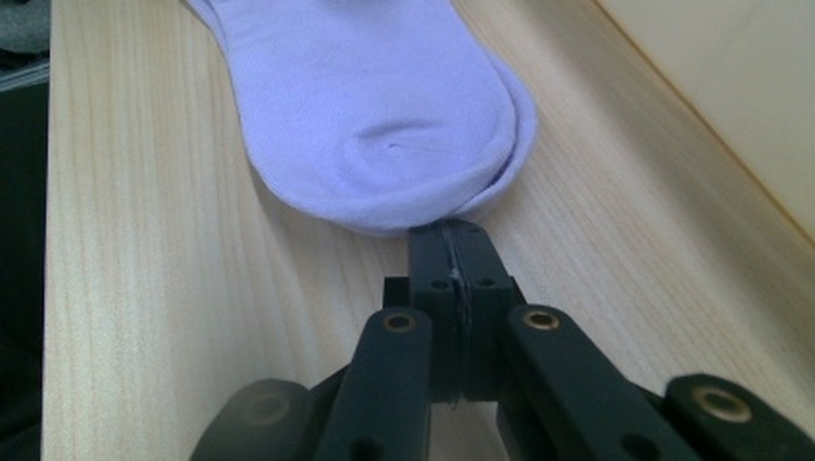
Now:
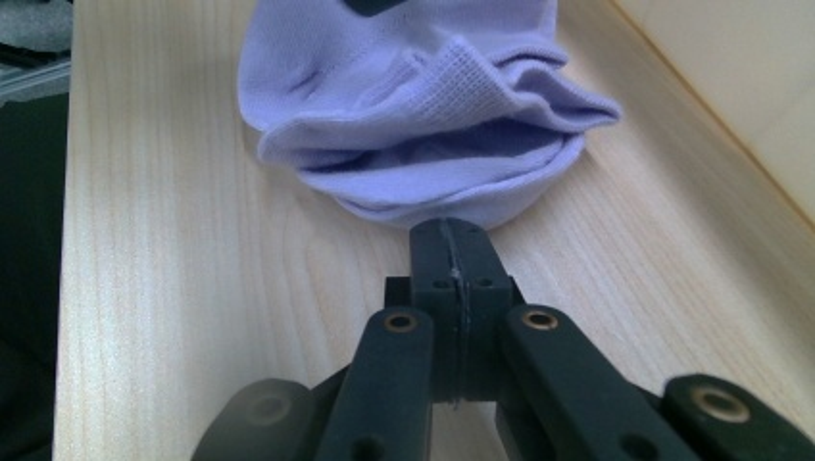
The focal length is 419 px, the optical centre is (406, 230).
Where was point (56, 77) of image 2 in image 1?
[35, 79]
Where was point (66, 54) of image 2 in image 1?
[44, 57]
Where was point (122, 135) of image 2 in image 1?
[98, 108]
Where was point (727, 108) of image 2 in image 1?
[670, 65]
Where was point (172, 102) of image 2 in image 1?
[147, 76]
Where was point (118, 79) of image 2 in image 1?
[93, 56]
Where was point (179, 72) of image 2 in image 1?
[154, 48]
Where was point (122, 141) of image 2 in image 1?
[98, 113]
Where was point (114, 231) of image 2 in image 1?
[92, 196]
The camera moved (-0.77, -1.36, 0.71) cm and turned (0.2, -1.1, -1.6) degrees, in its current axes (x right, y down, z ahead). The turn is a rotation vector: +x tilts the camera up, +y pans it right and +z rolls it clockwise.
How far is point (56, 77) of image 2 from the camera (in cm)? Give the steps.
Same point in image 1: (35, 79)
Lens distortion: small
Without the rotation = (35, 79) rotated by (-0.2, 1.1, 1.6) degrees = (54, 73)
Parallax in y = 73 − 77 = -4 px, too small to triangulate
Depth by eye ≈ 95.4 cm
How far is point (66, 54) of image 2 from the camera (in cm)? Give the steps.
Same point in image 1: (44, 57)
Lens distortion: small
Without the rotation = (44, 57) rotated by (-0.2, 1.1, 1.6) degrees = (63, 52)
Parallax in x = 63 − 66 = -3 px, too small to triangulate
Depth by eye ≈ 97.8 cm
